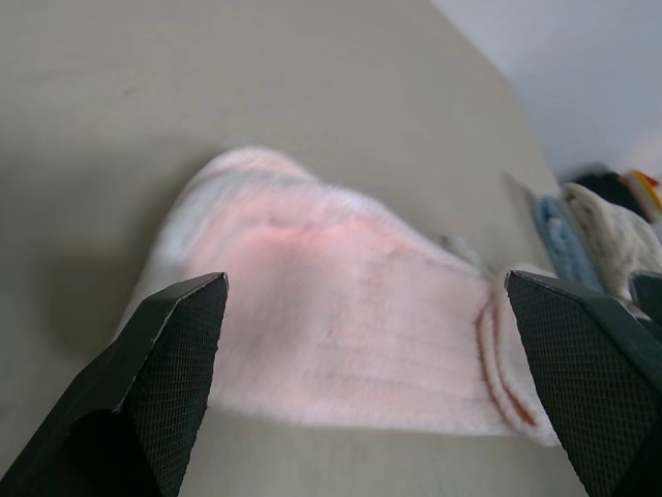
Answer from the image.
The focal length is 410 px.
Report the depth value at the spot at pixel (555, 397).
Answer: 0.080 m.
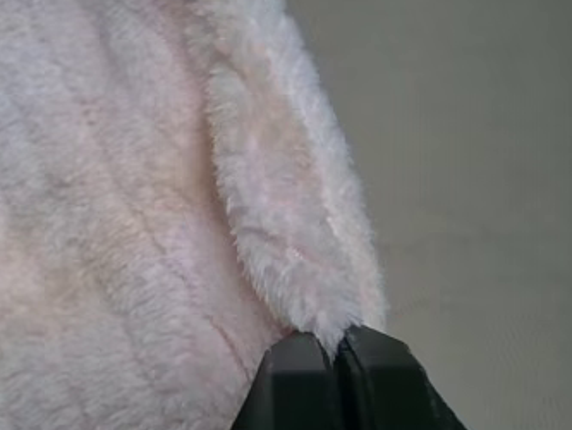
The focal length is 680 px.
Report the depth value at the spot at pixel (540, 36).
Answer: 0.154 m.
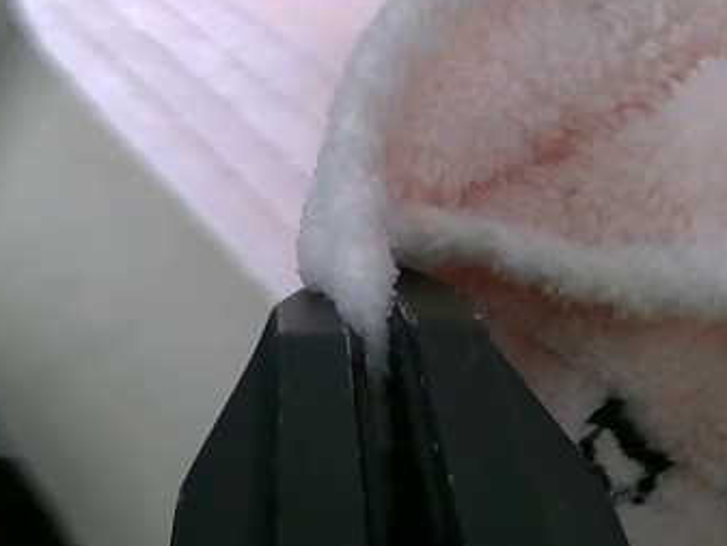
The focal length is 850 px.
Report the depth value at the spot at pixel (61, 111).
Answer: 0.293 m.
